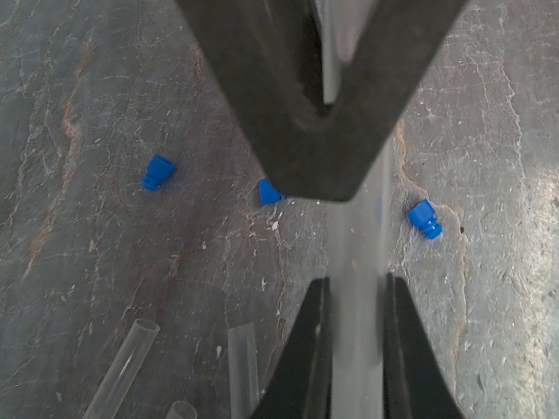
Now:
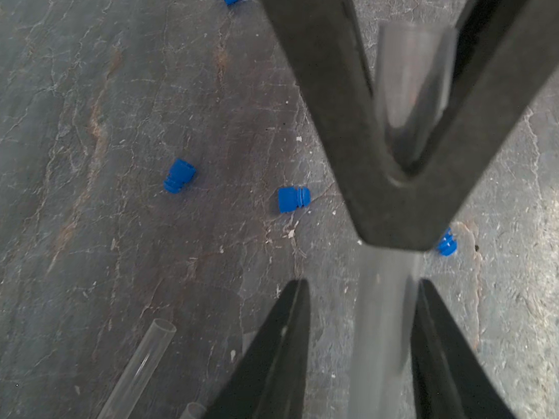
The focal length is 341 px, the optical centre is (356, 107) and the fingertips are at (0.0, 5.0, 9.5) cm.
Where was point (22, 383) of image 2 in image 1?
[0, 393]
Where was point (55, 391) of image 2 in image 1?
[35, 399]
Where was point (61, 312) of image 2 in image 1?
[39, 318]
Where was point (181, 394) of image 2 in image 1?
[167, 394]
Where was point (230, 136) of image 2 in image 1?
[209, 130]
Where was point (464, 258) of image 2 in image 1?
[450, 241]
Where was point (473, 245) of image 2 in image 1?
[459, 227]
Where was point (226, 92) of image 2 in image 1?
[204, 85]
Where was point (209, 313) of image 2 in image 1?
[193, 310]
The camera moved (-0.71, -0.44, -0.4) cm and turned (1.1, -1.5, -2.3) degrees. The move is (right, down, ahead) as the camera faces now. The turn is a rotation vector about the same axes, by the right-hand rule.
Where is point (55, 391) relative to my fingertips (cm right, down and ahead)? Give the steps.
In image 1: (35, 399)
Lens distortion: small, but non-square pixels can throw off triangulation
Depth by eye ≈ 20.4 cm
Right of the camera ≈ -18.1 cm
Down from the camera ≈ 16.0 cm
From the fingertips = (right, down, depth) - fingertips = (-18.1, 16.0, 20.4) - (0.0, 5.0, 9.5) = (-18.1, 11.0, 10.9) cm
Between the fingers? no
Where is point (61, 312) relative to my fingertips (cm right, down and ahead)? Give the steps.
In image 1: (39, 318)
Lens distortion: small
With the camera's turn undone = (39, 318) rotated by (-1.1, 1.5, 2.3) degrees = (44, 309)
Disparity in x = 44 - 61 = -17 px
Pixels from centre = 44 - 356 = -312 px
Depth = (focal length * move right - pixels from centre * move ahead) / disparity = (341 * (-0.71) - (-312) * (-0.4)) / (-17) = (-242.11 - 124.8) / (-17) = -366.91 / (-17) = 21.6 cm
Right of the camera ≈ -18.7 cm
Down from the camera ≈ 12.2 cm
From the fingertips = (right, down, depth) - fingertips = (-18.7, 12.2, 21.6) - (0.0, 5.0, 9.5) = (-18.7, 7.2, 12.1) cm
Between the fingers? no
